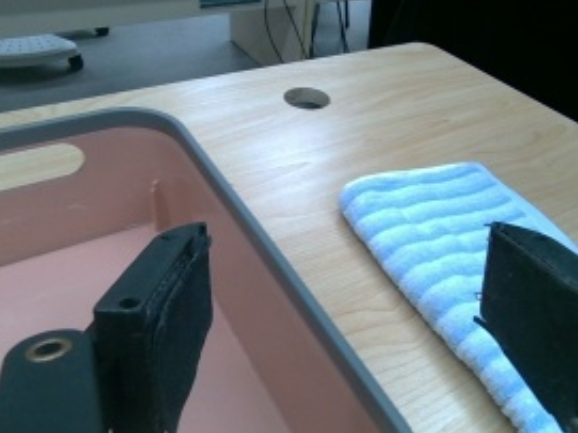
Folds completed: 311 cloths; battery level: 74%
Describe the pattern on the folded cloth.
Blue and white stripes
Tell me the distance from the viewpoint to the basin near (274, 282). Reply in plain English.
The basin near (274, 282) is at a depth of 7.8 inches.
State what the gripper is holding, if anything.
The gripper isn't holding anything.
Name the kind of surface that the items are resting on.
A light wood-grain tabletop
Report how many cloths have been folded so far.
311 cloths have been folded so far.
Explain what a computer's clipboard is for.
It temporarily stores copied or cut data so that it can be pasted elsewhere.
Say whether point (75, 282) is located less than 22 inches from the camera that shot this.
yes
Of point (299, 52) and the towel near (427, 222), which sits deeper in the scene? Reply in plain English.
For point (299, 52) versus the towel near (427, 222), the deeper object is point (299, 52).
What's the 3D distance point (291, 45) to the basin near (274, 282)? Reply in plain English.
The actual distance between point (291, 45) and the basin near (274, 282) is close to 63.2 inches.
